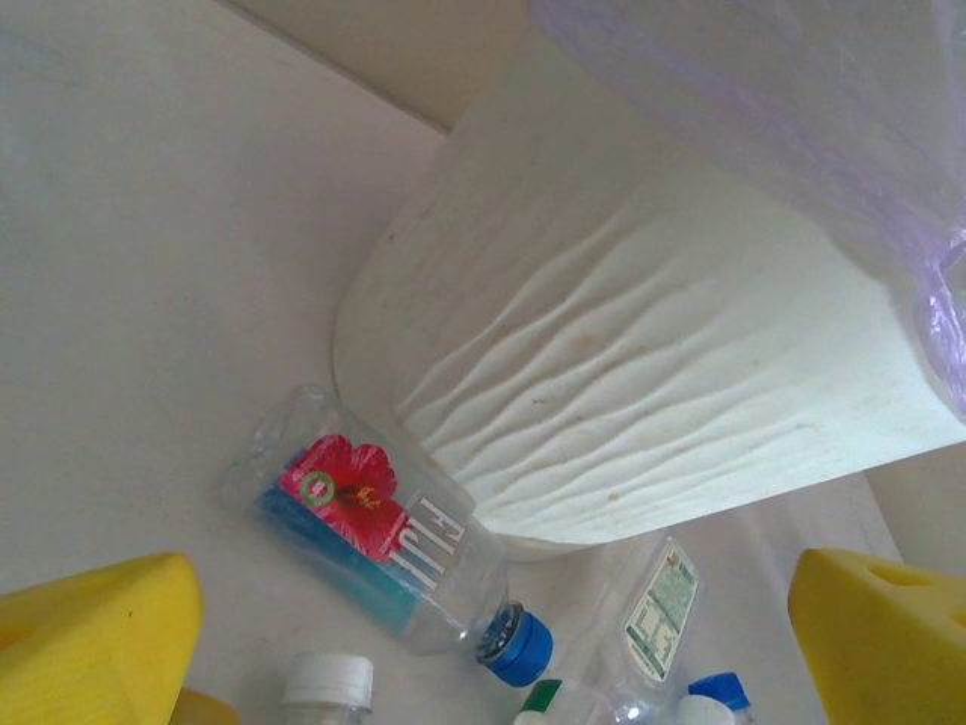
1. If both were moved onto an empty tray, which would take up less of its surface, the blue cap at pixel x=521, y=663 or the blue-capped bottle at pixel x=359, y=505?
the blue cap
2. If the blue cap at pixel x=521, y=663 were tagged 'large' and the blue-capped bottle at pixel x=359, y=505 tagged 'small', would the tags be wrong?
yes
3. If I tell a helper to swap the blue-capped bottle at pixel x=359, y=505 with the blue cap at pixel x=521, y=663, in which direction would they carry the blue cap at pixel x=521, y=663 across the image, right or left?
left
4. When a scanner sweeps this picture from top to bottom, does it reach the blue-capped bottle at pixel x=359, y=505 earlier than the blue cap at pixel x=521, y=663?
yes
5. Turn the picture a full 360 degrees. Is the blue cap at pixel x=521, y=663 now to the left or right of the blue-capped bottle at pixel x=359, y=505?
right
